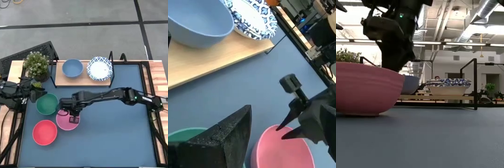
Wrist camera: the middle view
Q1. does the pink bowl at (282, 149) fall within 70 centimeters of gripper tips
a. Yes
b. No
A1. a. Yes

